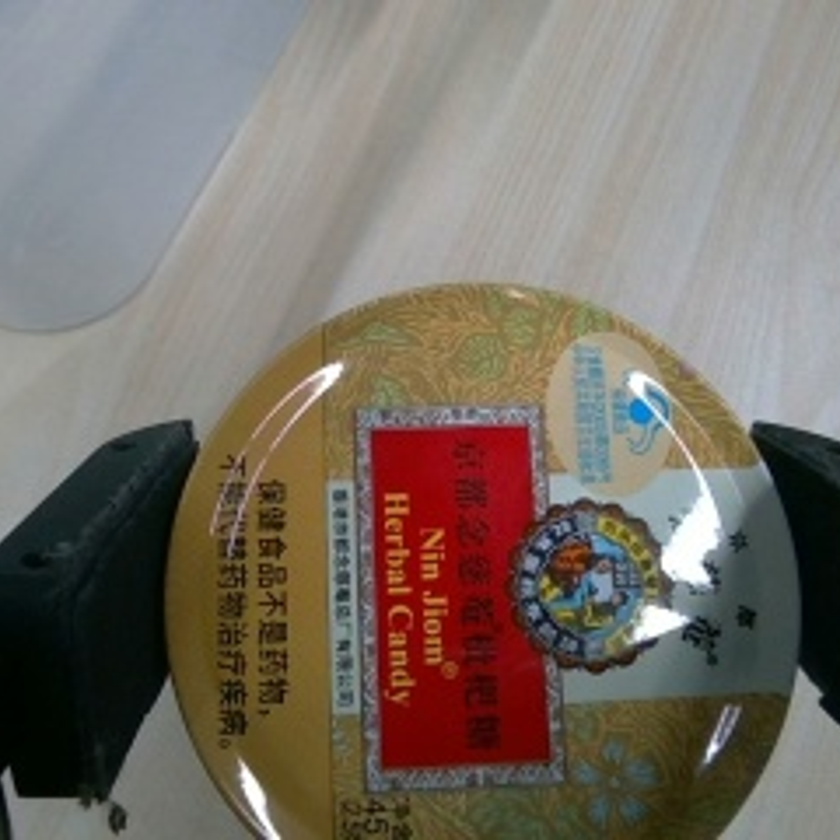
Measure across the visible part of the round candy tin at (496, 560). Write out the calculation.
Real span ≈ 6.2 cm
Edges: (172, 564), (792, 557)
Span in pixels = √((792 − 172)² + (564 − 557)²) = 620 px
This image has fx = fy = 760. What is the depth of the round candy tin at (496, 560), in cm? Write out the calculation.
Depth = focal length × real span ÷ span in pixels = 760 × 6.2 ÷ 620 = 7.6 cm
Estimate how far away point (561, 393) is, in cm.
7.8
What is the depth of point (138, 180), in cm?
19.2
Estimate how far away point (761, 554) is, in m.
0.076
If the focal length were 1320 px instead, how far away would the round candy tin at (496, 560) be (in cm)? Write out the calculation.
Depth = focal length × real span ÷ span in pixels = 1320 × 6.2 ÷ 620 = 13.2 cm
